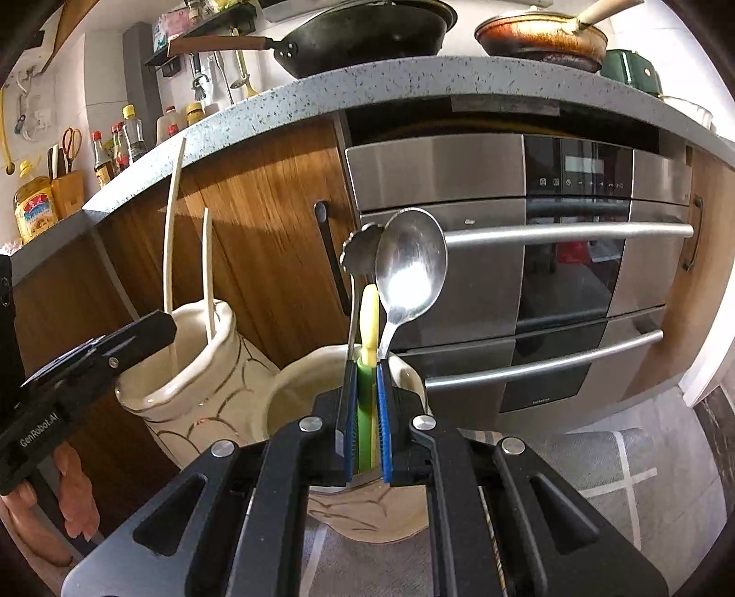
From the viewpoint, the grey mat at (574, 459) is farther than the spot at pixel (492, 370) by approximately thirteen centimetres.
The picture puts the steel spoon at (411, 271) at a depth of twelve centimetres.
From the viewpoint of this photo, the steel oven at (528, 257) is thirty-two centimetres away.
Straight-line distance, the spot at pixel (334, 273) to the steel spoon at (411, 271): twenty-one centimetres.
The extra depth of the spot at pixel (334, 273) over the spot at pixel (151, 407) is twenty-four centimetres.
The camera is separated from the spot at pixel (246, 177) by twenty-nine centimetres.
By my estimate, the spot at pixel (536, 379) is forty-two centimetres from the camera.
